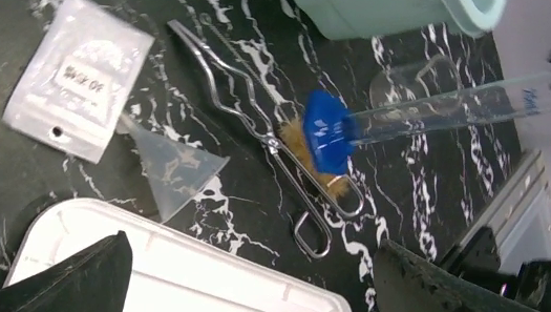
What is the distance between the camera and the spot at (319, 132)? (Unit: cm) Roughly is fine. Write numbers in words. Twenty-eight centimetres
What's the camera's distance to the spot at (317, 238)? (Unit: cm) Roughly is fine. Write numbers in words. Forty-one centimetres
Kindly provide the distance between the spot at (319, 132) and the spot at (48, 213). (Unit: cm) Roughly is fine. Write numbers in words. Seventeen centimetres
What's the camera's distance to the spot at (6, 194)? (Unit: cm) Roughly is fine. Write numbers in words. Twenty-five centimetres
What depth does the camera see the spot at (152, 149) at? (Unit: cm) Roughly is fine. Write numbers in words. Thirty centimetres
